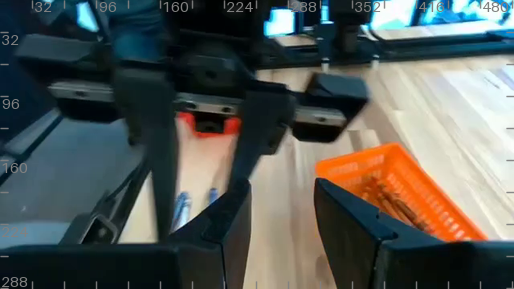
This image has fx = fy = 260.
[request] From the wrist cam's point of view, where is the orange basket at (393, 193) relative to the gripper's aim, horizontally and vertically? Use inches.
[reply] 6.1 inches right, then 4.5 inches down
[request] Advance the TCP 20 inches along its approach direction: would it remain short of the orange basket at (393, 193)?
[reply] nope
